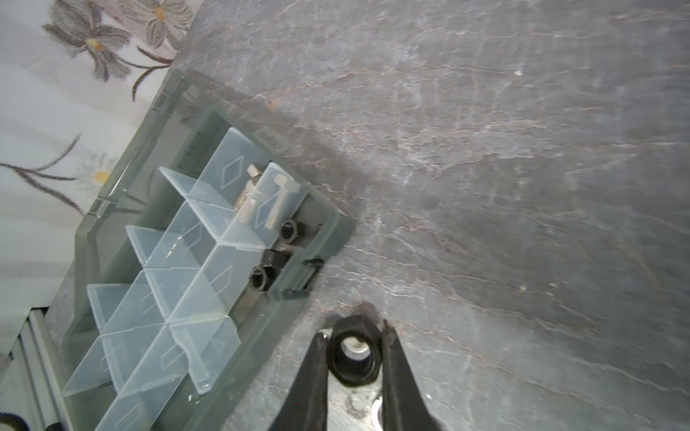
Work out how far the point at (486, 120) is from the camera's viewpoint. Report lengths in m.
roughly 0.185 m

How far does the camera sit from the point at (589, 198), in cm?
roughly 15.0 cm

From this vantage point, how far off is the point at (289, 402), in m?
roughly 0.062 m

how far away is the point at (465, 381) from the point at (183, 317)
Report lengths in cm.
roughly 21.4 cm

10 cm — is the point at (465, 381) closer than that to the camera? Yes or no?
no

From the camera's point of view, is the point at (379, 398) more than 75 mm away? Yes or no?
yes

